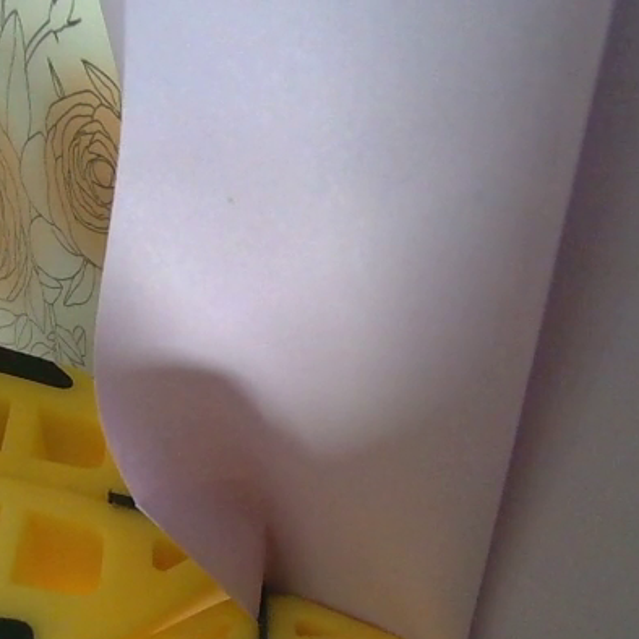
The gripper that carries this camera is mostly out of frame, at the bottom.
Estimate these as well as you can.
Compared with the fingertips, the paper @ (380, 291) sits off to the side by 1.0 cm right.
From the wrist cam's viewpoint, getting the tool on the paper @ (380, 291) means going up.
